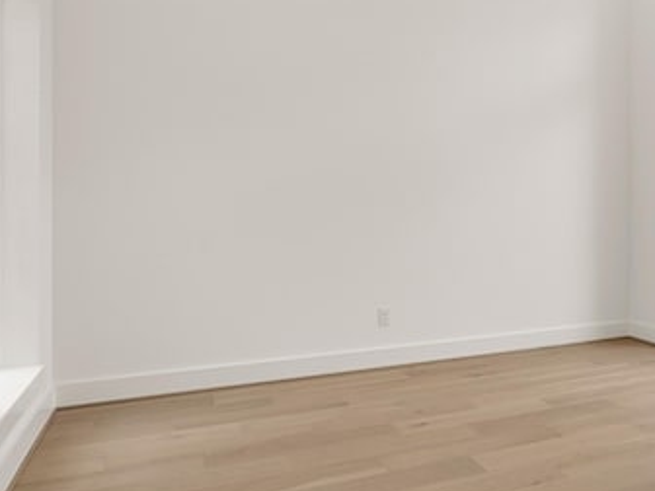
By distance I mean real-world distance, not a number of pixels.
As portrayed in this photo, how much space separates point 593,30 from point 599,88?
1.39ft

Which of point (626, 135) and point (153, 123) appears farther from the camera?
point (626, 135)

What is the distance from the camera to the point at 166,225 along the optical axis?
307 cm

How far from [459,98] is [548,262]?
1287mm

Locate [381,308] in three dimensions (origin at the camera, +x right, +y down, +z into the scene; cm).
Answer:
(34, 38, 341)

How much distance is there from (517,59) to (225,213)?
2161 millimetres

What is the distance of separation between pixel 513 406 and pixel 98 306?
210cm

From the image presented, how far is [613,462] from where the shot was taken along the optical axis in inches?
79.9

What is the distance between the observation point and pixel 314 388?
3091mm

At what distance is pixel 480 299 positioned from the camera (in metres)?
3.61

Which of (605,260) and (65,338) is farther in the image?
(605,260)

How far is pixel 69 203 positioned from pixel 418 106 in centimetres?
198

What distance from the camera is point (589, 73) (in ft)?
12.4

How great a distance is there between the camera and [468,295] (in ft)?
11.8

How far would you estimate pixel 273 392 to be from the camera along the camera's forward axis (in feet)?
10.0

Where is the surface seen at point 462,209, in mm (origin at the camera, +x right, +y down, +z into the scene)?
(885, -236, 3543)

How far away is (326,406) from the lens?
111 inches

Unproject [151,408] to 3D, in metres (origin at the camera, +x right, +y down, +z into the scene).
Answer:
(-0.82, 0.78, 2.92)

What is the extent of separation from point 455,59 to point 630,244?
6.25 feet

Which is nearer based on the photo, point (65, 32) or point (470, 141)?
point (65, 32)

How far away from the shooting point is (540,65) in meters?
3.66
